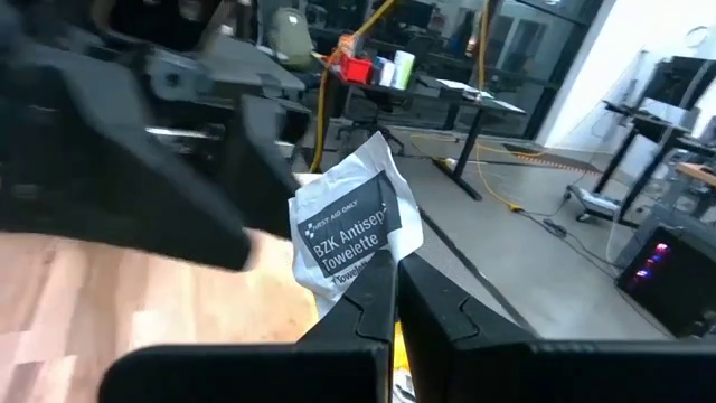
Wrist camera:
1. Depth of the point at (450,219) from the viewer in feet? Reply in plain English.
The depth is 8.9 feet.
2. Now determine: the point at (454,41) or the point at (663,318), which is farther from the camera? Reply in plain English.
The point at (454,41) lies farther out.
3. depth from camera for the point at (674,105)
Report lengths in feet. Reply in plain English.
It's about 9.0 feet away.
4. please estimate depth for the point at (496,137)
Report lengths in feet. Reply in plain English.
That's 16.3 feet.
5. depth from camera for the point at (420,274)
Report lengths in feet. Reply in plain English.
The point at (420,274) sits about 0.3 feet away.
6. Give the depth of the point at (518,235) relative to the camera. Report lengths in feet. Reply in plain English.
Around 9.0 feet.
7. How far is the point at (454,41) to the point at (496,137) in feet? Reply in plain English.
Around 5.4 feet.
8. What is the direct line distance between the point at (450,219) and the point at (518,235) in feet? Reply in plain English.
Around 1.8 feet.
